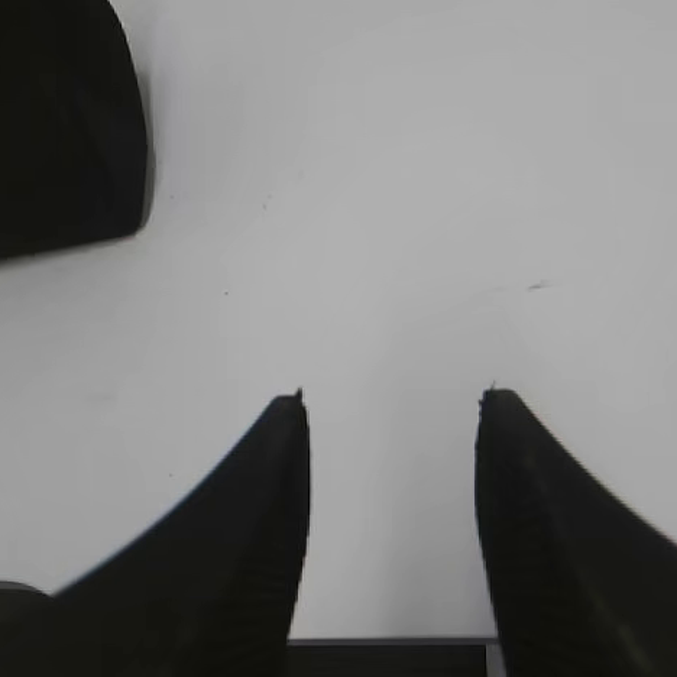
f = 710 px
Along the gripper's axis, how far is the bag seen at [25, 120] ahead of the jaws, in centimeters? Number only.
25.7
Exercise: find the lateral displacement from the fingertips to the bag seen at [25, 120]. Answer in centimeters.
left: 17.5
